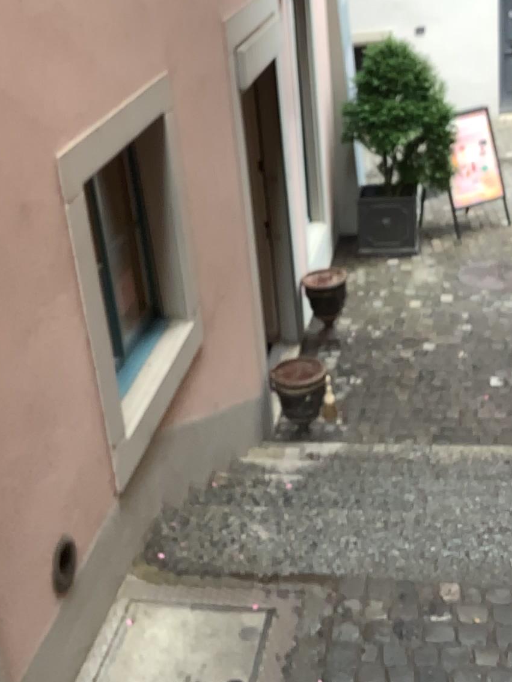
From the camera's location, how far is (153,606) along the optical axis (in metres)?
3.34

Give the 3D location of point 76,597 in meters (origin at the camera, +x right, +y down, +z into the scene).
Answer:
(-0.57, 0.81, 3.15)

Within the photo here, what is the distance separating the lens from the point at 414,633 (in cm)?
310

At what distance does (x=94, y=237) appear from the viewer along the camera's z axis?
10.7 feet

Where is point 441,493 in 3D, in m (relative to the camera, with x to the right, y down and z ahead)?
(0.76, 0.63, 4.01)

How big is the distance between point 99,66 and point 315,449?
2484 mm

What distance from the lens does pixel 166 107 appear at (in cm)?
387

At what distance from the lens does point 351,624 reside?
3.17m

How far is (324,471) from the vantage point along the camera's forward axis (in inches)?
178

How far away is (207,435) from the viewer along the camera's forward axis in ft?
15.5

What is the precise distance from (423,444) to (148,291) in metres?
1.81

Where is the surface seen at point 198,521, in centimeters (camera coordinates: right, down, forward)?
(-22, 70, 384)

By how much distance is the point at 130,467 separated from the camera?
12.4 feet

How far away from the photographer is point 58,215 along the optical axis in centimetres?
293
